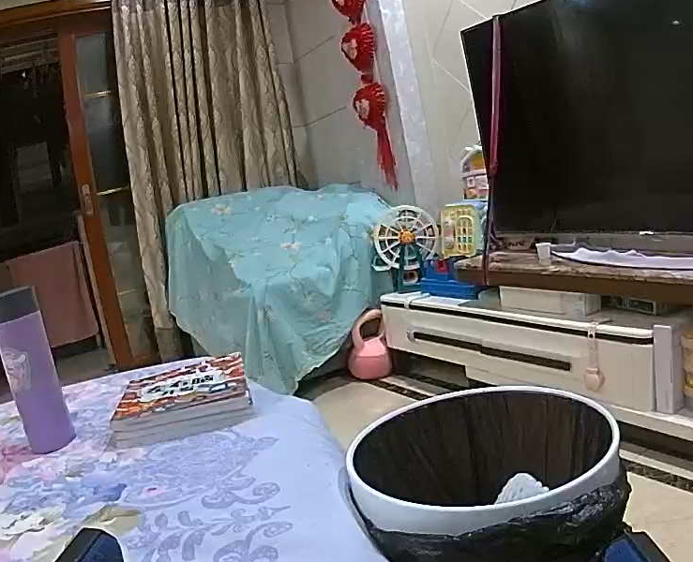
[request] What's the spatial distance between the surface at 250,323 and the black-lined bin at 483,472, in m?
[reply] 1.64m.
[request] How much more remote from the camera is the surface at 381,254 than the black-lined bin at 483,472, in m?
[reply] 1.69m.
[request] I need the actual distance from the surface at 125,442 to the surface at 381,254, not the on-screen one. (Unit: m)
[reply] 1.66m.
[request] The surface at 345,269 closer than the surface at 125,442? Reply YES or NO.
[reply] NO.
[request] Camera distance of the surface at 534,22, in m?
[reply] 1.50m.
